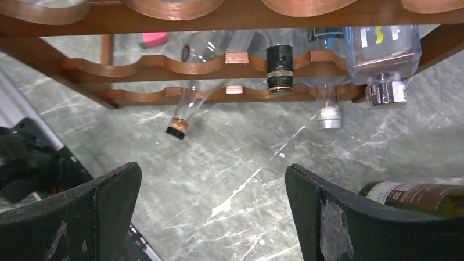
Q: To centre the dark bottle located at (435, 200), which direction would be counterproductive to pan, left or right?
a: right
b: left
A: b
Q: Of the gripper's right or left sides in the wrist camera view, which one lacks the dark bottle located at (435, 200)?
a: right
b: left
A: b
